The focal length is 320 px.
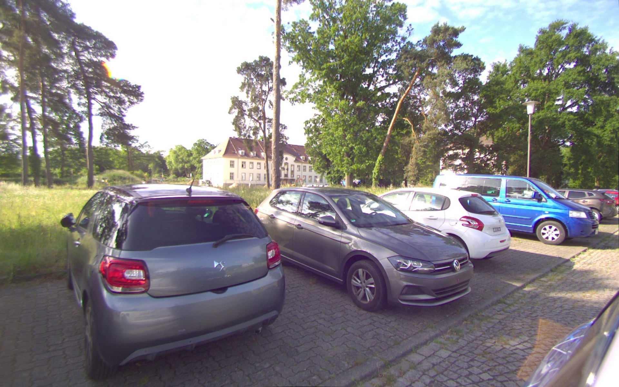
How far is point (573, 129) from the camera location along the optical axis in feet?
145

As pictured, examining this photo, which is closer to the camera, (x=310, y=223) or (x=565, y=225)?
(x=310, y=223)

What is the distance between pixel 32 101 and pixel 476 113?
61572mm

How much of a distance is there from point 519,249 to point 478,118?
4633cm

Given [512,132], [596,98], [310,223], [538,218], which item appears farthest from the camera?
[512,132]

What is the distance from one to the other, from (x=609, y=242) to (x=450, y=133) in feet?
124

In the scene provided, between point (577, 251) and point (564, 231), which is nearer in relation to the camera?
point (577, 251)

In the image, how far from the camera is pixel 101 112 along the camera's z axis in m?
40.9

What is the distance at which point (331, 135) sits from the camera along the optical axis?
43381mm

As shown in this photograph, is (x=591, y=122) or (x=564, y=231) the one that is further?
(x=591, y=122)

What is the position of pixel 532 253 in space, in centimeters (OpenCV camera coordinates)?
(541, 147, 764)

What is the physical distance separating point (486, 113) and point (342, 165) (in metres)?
21.8

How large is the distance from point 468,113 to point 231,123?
35890mm

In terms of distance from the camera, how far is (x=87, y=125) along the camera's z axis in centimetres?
3814

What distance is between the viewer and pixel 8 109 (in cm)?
3941

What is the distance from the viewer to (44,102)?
35.4m

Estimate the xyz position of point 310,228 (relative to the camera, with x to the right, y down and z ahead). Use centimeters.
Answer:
(9, 56, 485)

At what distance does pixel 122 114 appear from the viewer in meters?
41.9

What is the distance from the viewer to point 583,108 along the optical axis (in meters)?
44.9

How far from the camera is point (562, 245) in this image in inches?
347

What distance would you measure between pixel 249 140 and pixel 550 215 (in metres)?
47.8

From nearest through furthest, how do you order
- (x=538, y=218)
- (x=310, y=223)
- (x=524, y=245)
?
(x=310, y=223) → (x=524, y=245) → (x=538, y=218)

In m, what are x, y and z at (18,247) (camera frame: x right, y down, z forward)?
(-5.05, 0.98, 5.65)
